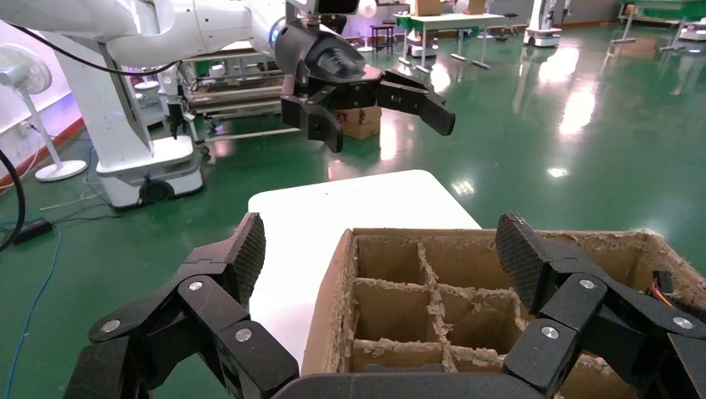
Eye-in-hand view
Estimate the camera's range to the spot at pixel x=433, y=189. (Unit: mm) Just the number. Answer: 1116
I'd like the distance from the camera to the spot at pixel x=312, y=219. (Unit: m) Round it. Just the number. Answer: 1.00
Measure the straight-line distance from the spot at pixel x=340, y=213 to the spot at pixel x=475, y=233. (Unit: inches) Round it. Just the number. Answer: 24
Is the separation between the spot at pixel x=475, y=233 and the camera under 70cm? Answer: yep
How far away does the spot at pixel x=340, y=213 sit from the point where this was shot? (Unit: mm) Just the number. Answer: 1023
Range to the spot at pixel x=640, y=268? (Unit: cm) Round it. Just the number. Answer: 42
